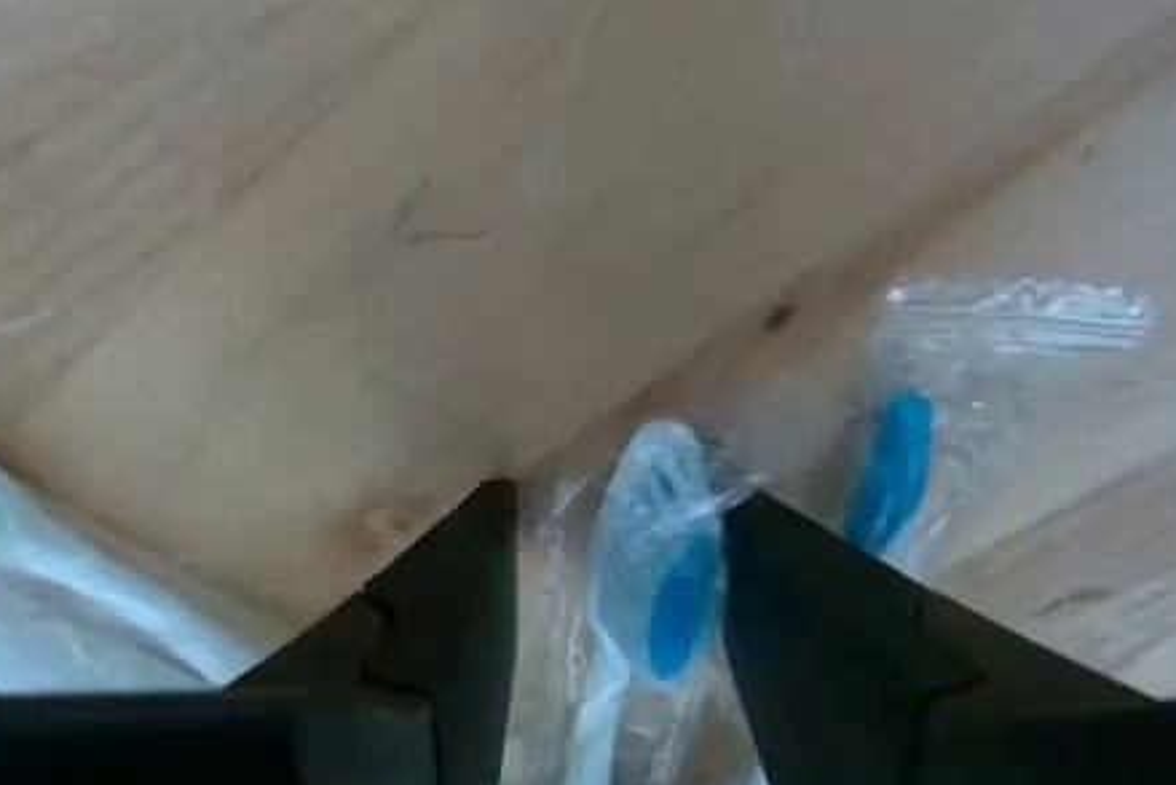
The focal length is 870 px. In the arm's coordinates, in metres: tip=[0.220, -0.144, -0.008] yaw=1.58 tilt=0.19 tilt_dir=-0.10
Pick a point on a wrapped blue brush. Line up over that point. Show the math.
Wrapped blue brush: at (663, 574)
Going straight down, the gripper lands at: (609, 507)
Error right in the image ≈ 0.007 m
Error up in the image ≈ -0.006 m
Image right, in the arm's axes = (cos(yaw), sin(yaw)) = (cos(1.58), sin(1.58)) = (-0.009, 1.000)
Image up, in the arm's axes = (-sin(yaw), cos(yaw)) = (-1.000, -0.009)
Move = error right × image right + error up × image up = 0.007 × (-0.009, 1.000) + (-0.006) × (-1.000, -0.009) = (0.006, 0.007) m
New position = tip + move = (0.220, -0.144) + (0.006, 0.007) = (0.226, -0.137) m
Distance to move = √(0.006² + 0.007²) = 0.009 m
Lined up before the move (within 0.02 m)? 0.009 < 0.02, so yes
